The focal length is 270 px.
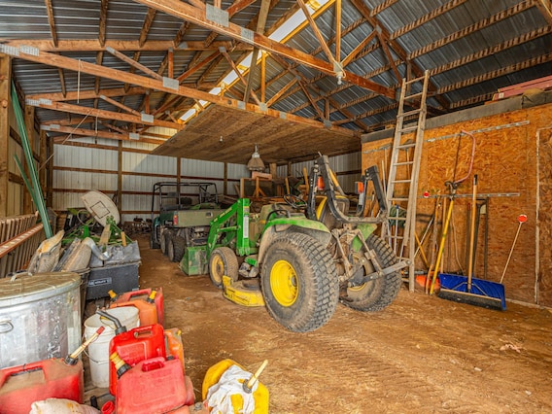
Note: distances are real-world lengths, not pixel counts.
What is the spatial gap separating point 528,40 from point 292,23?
4.70 m

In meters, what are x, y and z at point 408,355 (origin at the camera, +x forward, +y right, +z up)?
(2.81, 1.32, -1.49)

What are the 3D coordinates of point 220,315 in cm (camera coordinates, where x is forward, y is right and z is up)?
(369, -76, -147)

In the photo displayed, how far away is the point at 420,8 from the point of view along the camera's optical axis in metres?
5.65

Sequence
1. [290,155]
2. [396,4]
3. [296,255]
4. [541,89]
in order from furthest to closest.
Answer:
[290,155], [396,4], [541,89], [296,255]

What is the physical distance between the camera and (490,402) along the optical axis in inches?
85.3

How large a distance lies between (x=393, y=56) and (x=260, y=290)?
6.55m

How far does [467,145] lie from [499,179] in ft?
2.57

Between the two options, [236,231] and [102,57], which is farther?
[102,57]

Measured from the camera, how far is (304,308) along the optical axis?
2940 mm

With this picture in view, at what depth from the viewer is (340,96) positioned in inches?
348

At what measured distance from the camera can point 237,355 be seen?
2.70 m

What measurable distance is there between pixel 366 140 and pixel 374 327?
465 centimetres

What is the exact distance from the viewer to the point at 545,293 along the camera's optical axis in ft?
14.0

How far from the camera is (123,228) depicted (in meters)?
11.8

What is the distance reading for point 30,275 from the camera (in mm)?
1862

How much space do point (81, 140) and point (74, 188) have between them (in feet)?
7.01

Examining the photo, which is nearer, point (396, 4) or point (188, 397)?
point (188, 397)

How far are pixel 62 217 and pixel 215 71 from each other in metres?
7.67

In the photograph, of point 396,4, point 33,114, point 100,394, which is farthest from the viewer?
point 33,114

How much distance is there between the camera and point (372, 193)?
6500mm

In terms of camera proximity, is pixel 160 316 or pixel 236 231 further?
pixel 236 231

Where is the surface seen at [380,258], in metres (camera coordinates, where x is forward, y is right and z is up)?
(3.62, 1.35, -0.66)
